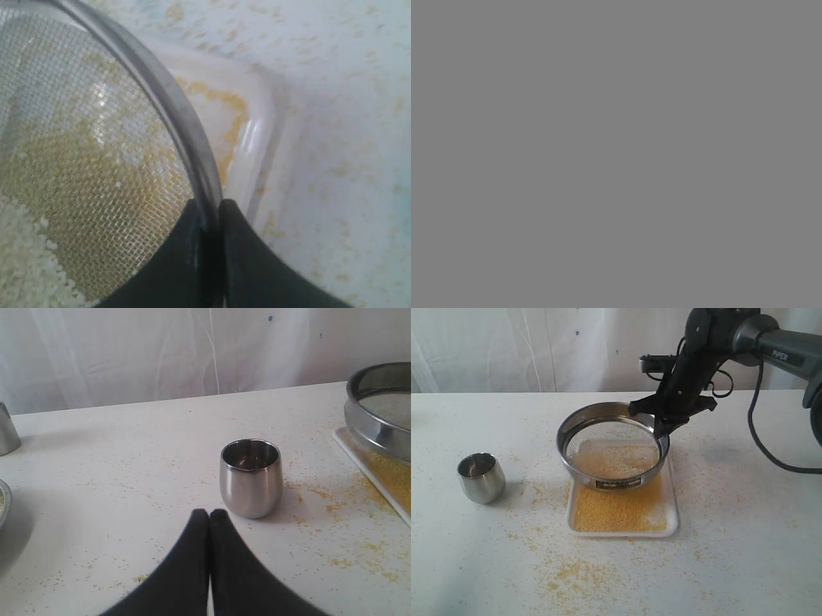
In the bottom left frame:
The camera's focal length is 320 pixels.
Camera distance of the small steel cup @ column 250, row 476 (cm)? The small steel cup @ column 250, row 476 sits 33.3 cm from the camera.
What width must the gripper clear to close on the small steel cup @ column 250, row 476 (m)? The width of the small steel cup @ column 250, row 476 is 0.071 m.
